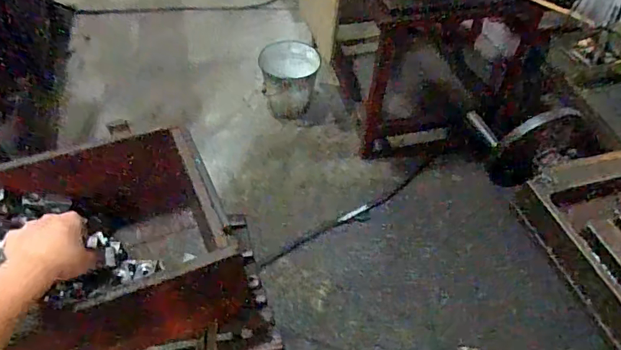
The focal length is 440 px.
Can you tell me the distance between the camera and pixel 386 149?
1784 mm

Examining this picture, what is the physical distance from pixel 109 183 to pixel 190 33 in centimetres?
175.4

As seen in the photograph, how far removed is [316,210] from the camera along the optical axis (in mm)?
1595

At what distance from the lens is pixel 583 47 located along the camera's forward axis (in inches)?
55.67

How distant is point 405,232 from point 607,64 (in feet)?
2.802

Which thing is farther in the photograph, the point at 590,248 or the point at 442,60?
the point at 442,60

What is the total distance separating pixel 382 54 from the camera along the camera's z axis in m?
1.718

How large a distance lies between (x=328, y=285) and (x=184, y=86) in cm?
109.4

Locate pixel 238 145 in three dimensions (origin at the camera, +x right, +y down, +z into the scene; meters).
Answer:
(-0.302, -0.125, 1.826)

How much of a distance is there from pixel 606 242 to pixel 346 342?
3.153 feet

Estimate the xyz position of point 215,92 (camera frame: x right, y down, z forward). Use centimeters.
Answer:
(-41.9, -36.4, 193.1)

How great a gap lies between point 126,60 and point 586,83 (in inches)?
75.75

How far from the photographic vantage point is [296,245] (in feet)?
4.995

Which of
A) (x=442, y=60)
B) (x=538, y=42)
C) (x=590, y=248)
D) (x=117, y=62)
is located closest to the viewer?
(x=590, y=248)

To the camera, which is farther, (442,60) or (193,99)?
(193,99)

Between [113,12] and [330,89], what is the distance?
4.509 ft

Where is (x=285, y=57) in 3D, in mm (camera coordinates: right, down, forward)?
(-103, -483, 1794)

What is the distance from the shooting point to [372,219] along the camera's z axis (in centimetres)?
158.3

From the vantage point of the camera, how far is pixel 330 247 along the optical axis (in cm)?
152.3

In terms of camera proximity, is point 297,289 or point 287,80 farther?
point 287,80

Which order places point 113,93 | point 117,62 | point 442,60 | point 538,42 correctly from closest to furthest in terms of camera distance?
1. point 538,42
2. point 442,60
3. point 113,93
4. point 117,62

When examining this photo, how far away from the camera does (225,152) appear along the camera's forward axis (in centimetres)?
179.3

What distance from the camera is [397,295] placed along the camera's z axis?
141.8cm
